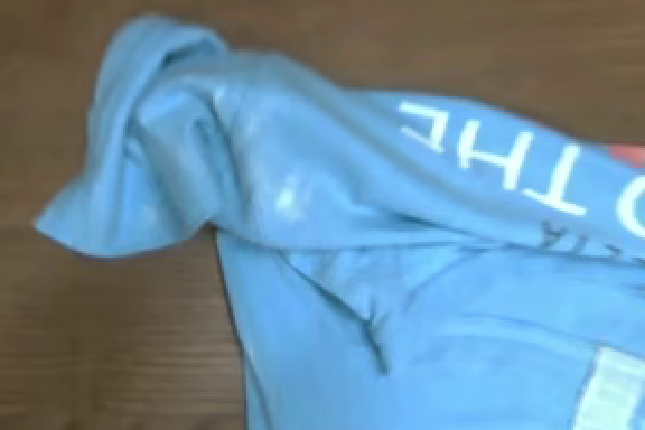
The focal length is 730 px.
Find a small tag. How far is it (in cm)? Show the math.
Position in the image: (614, 388)
Edges: (583, 388), (636, 405)
Span in pixels = √((636 − 583)² + (405 − 388)²) = 56 px
True span ≈ 2.9 cm
Depth = focal length × true span ÷ span in pixels = 730 × 2.9 ÷ 56 = 37.8 cm
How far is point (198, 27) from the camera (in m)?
0.355
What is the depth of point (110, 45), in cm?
35.2
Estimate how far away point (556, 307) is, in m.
0.365
